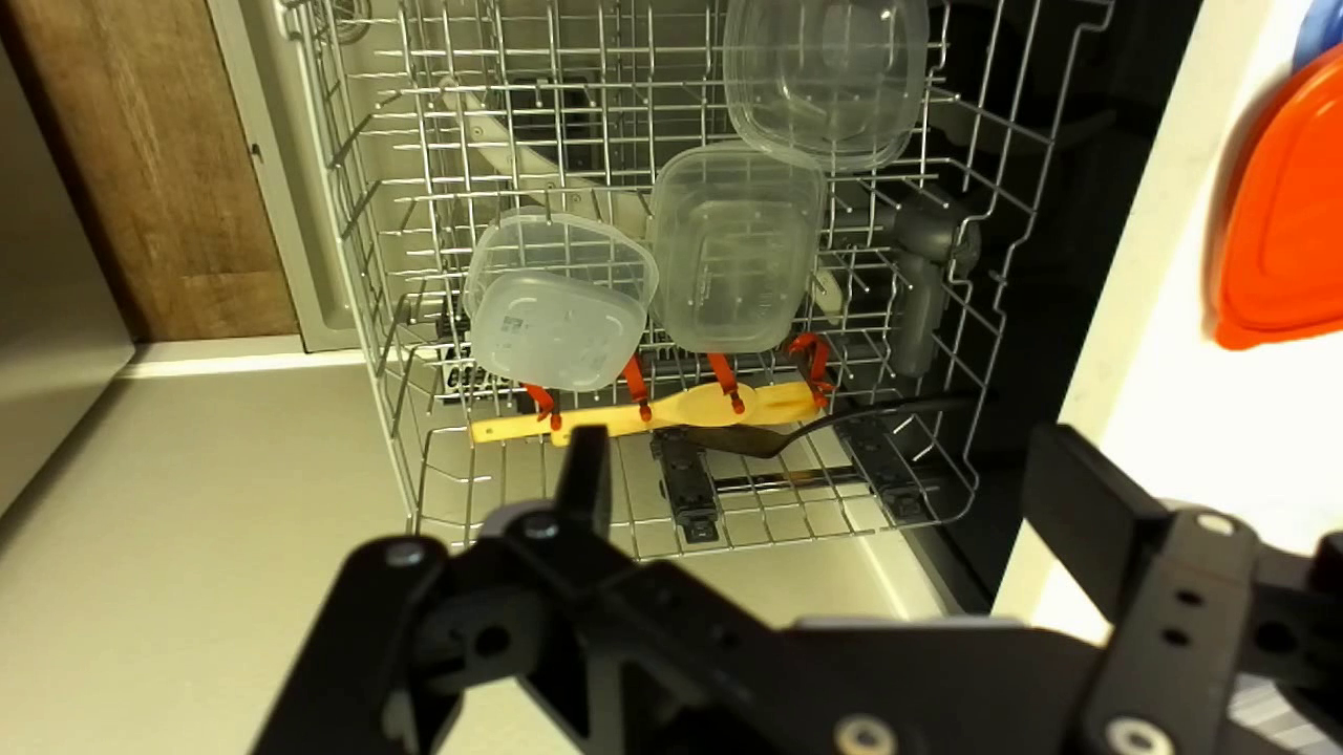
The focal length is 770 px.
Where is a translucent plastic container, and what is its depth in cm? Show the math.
Position in the image: (823, 56)
Opposite edges: (726, 85), (923, 85)
Size in the image = 923 - 726 = 197 px
Physical size ≈ 15.6 cm
Depth = focal length · physical size / size in the image = 770 · 15.6 / 197 = 61.0 cm
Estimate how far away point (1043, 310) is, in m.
0.627
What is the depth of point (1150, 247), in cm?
38.5
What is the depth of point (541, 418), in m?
0.740
